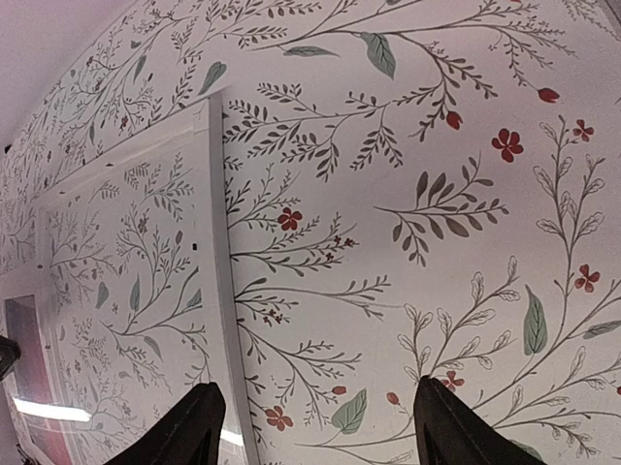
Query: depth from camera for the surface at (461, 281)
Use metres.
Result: Depth: 0.151 metres.
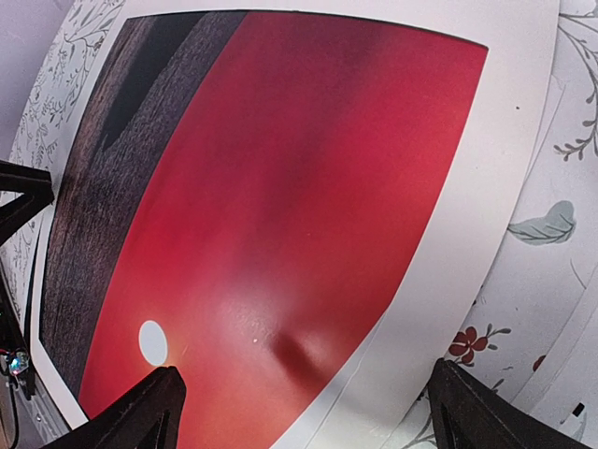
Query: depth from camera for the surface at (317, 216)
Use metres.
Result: Depth: 0.116 metres.
